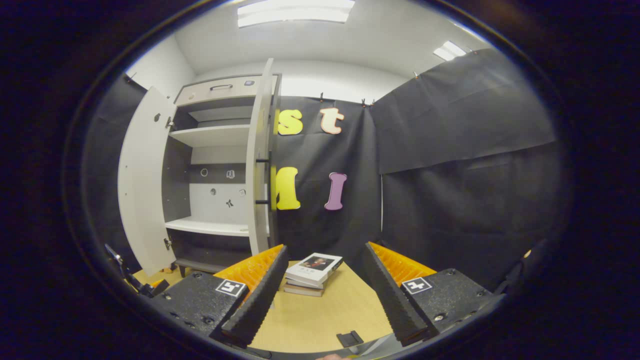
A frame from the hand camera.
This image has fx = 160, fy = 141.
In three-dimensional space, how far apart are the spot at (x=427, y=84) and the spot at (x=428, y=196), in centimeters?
75.4 centimeters

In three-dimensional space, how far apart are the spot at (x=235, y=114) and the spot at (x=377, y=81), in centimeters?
166.8 centimeters

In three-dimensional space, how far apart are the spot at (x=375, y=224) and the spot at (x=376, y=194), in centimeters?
25.5 centimeters

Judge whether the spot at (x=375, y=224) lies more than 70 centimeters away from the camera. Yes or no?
yes

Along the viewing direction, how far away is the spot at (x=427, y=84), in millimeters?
612 millimeters

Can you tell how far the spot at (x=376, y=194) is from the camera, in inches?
43.5 inches

